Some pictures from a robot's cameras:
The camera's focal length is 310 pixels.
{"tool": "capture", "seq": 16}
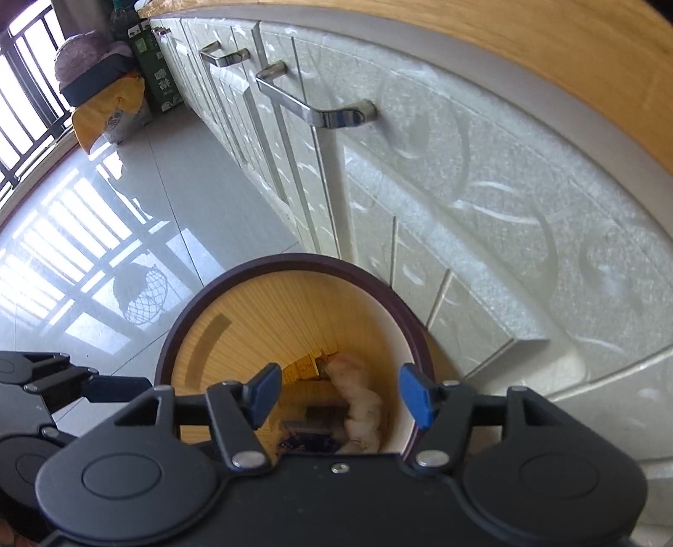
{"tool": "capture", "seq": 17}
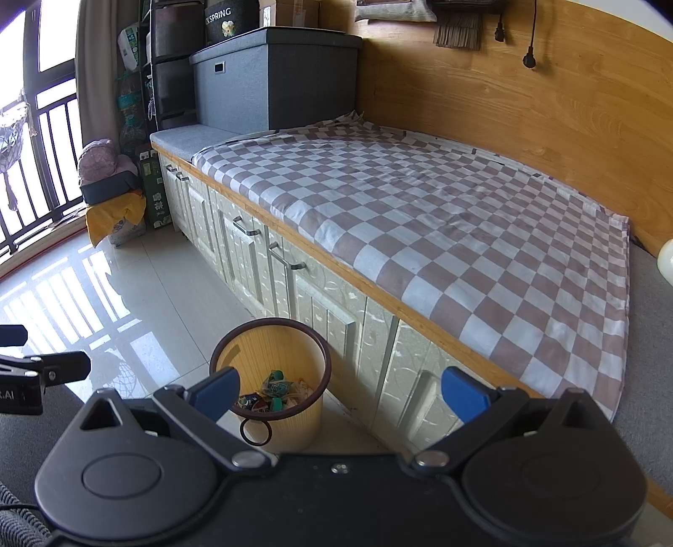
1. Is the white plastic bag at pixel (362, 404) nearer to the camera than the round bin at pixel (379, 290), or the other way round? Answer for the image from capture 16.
Of the two, the round bin at pixel (379, 290) and the white plastic bag at pixel (362, 404), the one nearest the camera is the round bin.
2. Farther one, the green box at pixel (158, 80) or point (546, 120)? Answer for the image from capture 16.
Of the green box at pixel (158, 80) and point (546, 120), the camera is farther from the green box at pixel (158, 80).
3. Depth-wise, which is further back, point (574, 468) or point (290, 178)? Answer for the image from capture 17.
When point (574, 468) and point (290, 178) are compared by camera distance, the farther is point (290, 178).
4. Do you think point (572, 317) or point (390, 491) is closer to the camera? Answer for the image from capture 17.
Of point (390, 491) and point (572, 317), the one nearer the lens is point (390, 491).
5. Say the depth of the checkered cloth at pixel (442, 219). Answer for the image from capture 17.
The checkered cloth at pixel (442, 219) sits 0.472 m from the camera.
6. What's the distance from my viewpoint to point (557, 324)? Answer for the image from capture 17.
Measured from the camera, point (557, 324) is 0.298 m away.
